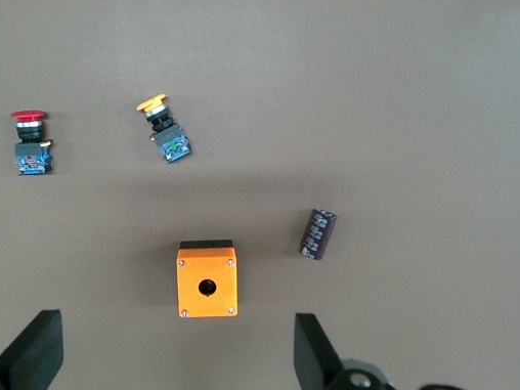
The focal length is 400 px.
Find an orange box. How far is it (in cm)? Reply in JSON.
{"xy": [207, 263], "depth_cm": 47.7}
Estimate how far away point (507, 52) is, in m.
0.492
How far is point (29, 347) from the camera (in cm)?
12.2
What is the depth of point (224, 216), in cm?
52.9
